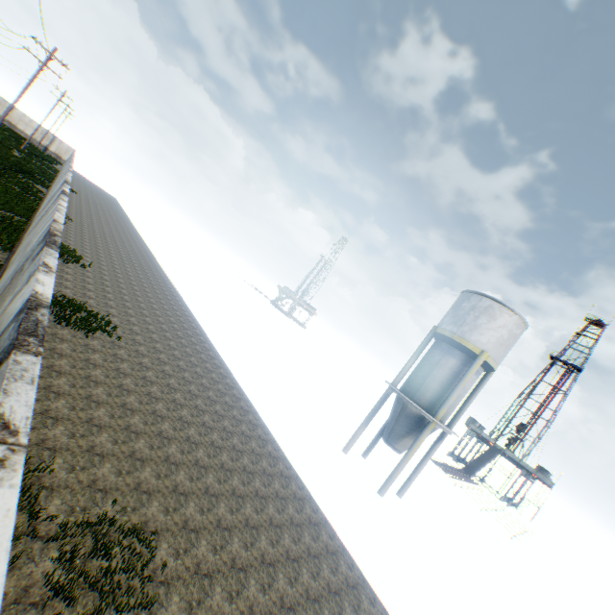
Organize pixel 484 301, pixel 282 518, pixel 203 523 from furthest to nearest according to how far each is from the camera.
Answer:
pixel 484 301 → pixel 282 518 → pixel 203 523

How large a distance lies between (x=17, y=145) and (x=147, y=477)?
5450cm

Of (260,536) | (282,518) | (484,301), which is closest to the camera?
(260,536)

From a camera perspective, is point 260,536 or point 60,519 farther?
point 260,536

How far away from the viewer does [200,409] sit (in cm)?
1220

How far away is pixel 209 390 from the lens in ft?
47.0

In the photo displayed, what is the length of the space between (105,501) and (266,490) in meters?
5.36

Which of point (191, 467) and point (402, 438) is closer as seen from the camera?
point (191, 467)

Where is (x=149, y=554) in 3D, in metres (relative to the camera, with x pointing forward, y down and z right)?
(6.02, 4.84, -3.09)

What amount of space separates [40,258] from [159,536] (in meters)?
5.95

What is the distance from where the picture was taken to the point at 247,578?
22.9 feet

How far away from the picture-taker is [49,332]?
10.1m

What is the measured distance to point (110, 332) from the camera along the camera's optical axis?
12.4m

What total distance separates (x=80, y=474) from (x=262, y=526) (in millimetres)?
4990

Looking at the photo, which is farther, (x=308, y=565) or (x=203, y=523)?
(x=308, y=565)

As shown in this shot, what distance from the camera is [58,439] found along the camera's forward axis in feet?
22.7

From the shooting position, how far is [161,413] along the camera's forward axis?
10.3m

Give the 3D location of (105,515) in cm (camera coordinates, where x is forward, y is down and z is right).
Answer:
(612, 414, -403)

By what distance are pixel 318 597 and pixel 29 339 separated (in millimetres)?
9085

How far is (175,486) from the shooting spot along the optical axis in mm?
7941

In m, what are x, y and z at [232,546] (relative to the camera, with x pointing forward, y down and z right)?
(7.47, 5.80, -1.83)

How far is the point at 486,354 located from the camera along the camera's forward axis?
55.9 feet

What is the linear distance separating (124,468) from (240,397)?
872 centimetres
